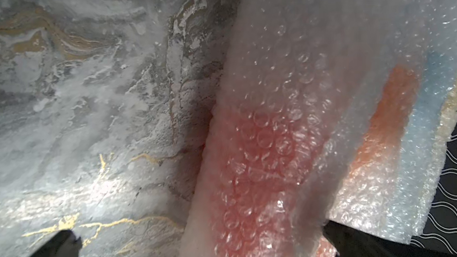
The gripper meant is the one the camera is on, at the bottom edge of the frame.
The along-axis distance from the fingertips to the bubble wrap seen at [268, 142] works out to 7.0 centimeters.
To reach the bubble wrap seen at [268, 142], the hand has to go right.
